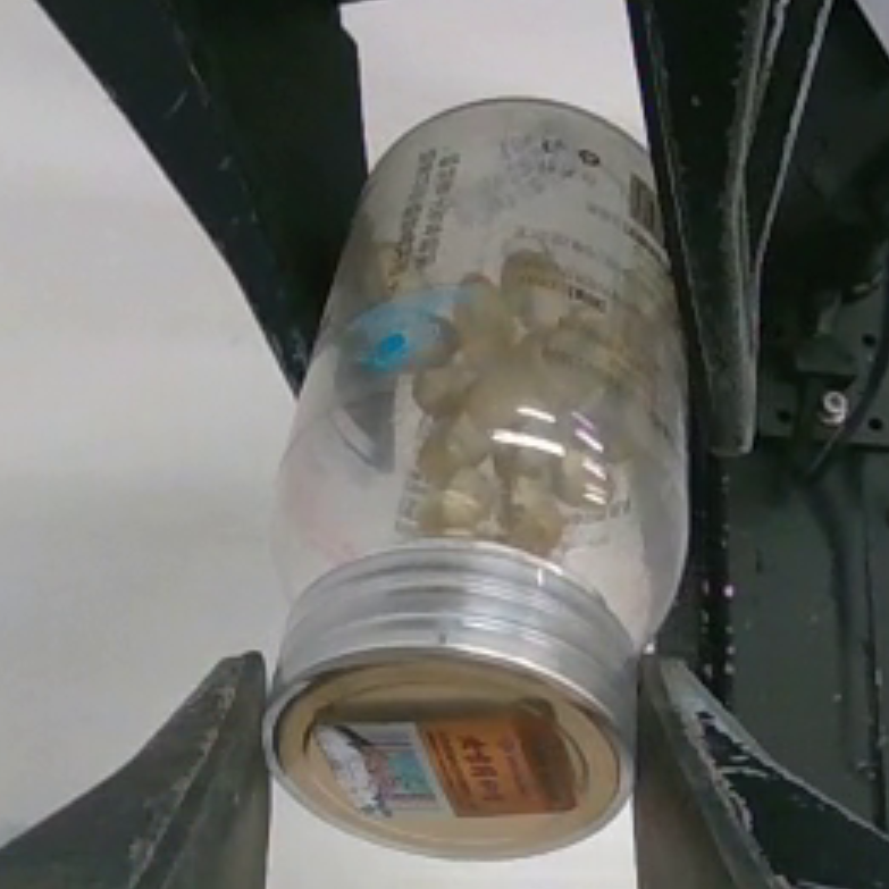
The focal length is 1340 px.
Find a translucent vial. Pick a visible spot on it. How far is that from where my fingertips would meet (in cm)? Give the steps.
Where the fingertips would meet: at (465, 690), depth ≈ 14.9 cm
Translucent vial: at (481, 519), depth ≈ 14.4 cm
Ahead = object depth - fingertip depth = 14.4 - 14.9 = -0.5 cm
Right of the fingertips ≈ 0.2 cm
Down from the fingertips ≈ -1.9 cm
Total distance = √(ahead² + right² + down²) = √((-0.5)² + 0.2² + (-1.9)²) = 2.0 cm
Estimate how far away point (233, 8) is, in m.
0.178
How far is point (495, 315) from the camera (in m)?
0.158
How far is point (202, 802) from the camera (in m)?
0.106
